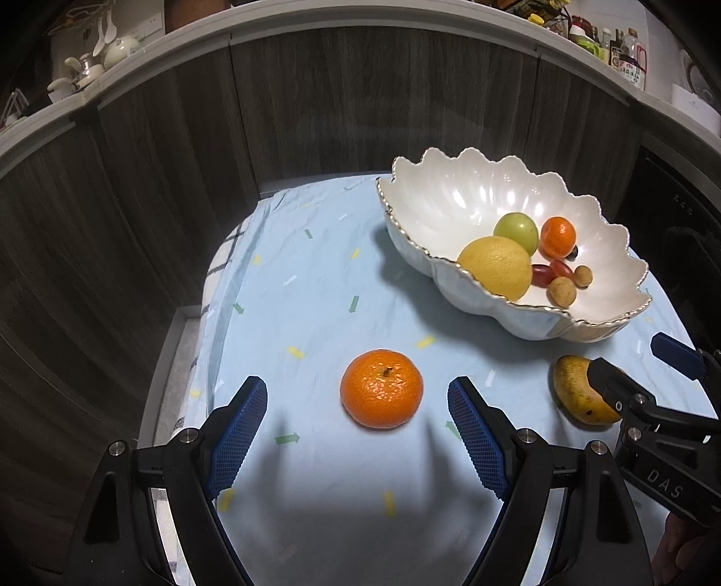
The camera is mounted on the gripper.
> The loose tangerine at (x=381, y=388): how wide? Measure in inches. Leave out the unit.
1.8
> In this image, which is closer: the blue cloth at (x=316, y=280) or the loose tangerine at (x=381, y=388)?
loose tangerine
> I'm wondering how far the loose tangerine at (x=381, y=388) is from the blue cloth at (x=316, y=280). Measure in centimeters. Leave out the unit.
12.7
